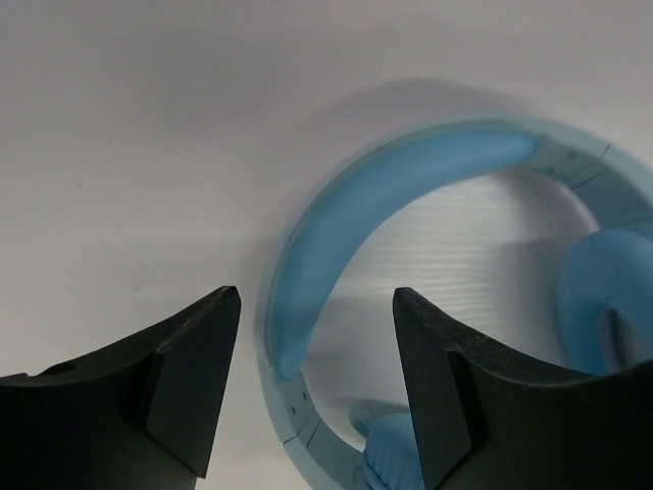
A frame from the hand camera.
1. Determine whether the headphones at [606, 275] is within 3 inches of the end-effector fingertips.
no
